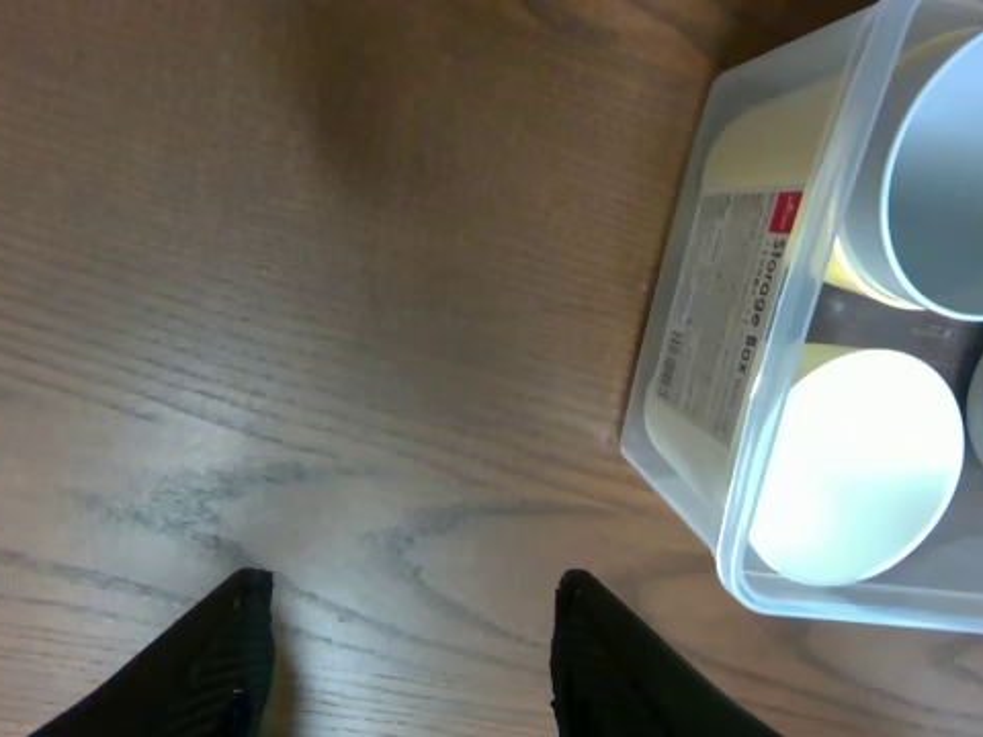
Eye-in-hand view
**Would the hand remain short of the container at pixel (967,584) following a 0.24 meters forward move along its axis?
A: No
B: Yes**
A

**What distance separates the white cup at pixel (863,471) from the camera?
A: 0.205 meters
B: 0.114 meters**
A

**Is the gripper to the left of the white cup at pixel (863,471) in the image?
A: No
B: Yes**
B

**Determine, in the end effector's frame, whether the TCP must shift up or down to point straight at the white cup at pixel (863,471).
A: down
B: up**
A

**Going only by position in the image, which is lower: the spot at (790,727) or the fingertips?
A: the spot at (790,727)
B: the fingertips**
A

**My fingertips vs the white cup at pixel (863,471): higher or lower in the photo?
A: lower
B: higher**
A

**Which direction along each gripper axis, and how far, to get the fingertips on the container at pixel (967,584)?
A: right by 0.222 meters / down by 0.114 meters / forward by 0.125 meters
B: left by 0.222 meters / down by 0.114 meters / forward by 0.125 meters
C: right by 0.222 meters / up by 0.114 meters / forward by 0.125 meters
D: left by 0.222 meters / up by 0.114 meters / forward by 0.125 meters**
A

